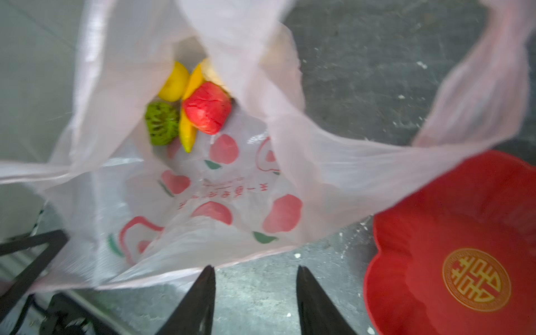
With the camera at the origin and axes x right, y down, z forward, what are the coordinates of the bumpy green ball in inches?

(-6.4, -3.2, 12.4)

